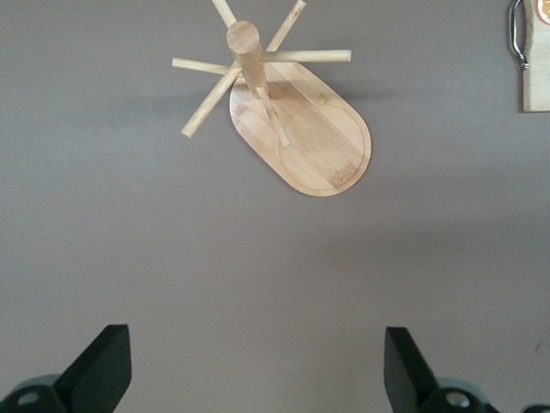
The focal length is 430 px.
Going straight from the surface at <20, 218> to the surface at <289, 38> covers 46.3 cm.
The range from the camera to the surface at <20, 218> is 62.9 cm.
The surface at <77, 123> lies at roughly 61.1 cm from the camera.
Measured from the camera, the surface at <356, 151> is 60.3 cm away.
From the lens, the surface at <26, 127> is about 61.2 cm away.
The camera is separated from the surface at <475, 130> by 60.8 cm.
